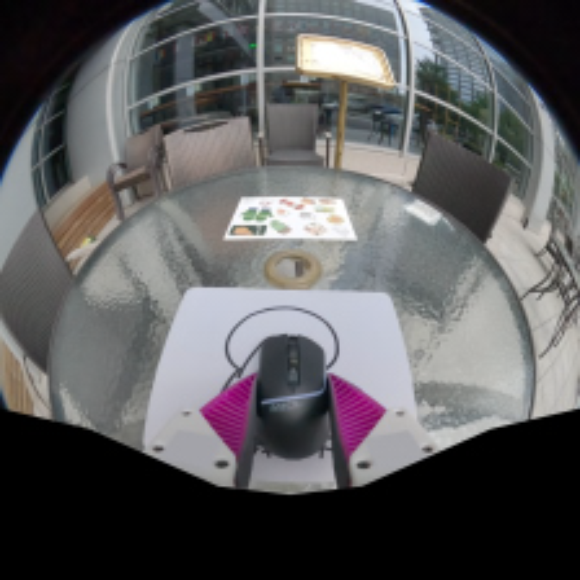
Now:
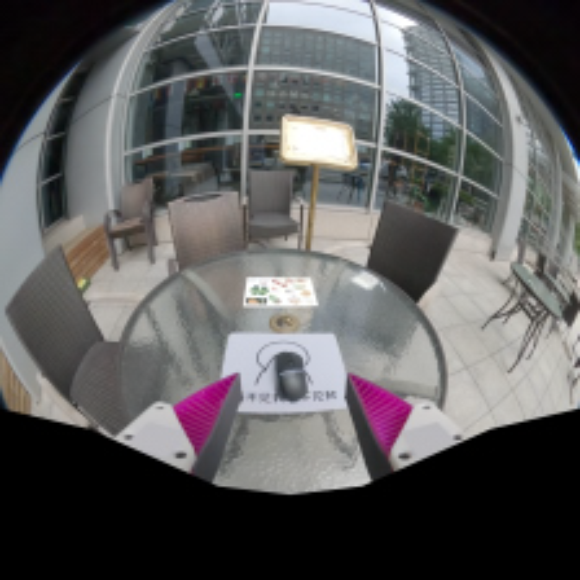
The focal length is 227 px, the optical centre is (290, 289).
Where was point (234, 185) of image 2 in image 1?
[251, 123]
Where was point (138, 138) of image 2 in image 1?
[143, 91]
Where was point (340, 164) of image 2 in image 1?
[372, 80]
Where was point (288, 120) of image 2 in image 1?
[305, 38]
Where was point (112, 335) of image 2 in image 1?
[112, 292]
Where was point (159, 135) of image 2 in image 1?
[166, 86]
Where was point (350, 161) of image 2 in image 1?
[384, 79]
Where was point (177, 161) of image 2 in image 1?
[189, 108]
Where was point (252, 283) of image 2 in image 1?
[247, 205]
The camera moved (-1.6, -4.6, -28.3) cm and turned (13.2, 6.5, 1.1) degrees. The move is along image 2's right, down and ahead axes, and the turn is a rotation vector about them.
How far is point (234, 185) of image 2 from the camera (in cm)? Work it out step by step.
In image 1: (251, 123)
Lens distortion: too large to triangulate
Estimated depth ≈ 277.1 cm
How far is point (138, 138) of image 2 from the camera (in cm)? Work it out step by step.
In image 1: (143, 91)
Lens distortion: too large to triangulate
Estimated depth ≈ 204.0 cm
